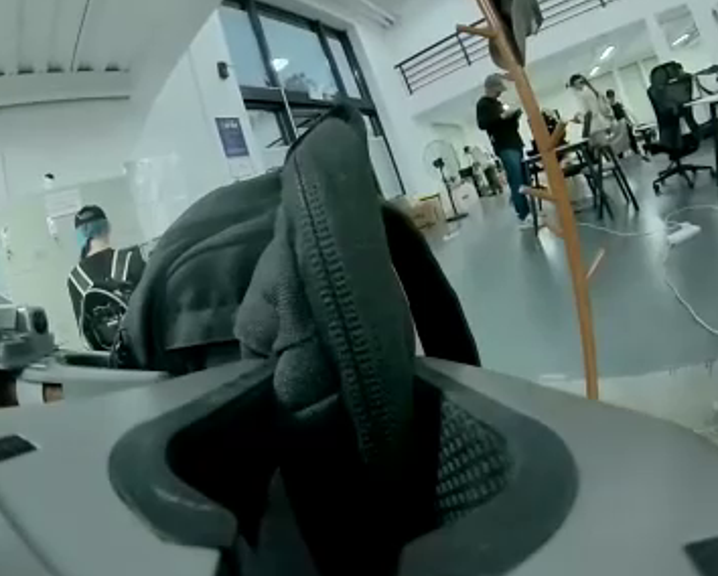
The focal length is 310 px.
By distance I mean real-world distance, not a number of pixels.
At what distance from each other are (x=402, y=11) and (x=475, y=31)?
6.856 meters

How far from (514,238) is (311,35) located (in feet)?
15.694

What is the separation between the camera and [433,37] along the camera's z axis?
4.864 m

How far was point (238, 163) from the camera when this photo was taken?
9.158ft

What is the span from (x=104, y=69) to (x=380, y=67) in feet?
16.544

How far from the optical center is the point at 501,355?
1.486 metres

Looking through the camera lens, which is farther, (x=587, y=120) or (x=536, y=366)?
(x=587, y=120)

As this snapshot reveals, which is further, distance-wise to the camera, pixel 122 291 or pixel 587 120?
pixel 587 120

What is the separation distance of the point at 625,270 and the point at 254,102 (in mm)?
4036

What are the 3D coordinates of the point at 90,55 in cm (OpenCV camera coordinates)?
(-205.7, -159.4, 135.6)

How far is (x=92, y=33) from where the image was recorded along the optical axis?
3.813 ft

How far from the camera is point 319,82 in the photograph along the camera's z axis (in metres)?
4.206

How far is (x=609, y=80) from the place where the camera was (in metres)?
3.813

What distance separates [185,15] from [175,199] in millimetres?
1428

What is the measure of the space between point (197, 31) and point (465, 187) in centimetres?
536.4

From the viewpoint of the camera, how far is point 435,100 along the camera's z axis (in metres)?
5.535

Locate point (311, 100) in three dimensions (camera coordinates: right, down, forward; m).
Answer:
(-0.707, -2.754, 3.905)

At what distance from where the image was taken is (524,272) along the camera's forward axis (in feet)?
7.198

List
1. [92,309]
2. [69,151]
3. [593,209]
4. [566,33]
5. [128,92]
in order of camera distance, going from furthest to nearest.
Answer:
[566,33], [593,209], [128,92], [69,151], [92,309]

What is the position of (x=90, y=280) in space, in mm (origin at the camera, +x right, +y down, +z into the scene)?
(-1325, 45, 1239)

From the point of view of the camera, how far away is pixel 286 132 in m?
3.653

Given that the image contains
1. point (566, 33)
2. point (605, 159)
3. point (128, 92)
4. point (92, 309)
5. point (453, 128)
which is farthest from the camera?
point (453, 128)

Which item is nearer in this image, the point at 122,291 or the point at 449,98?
the point at 122,291
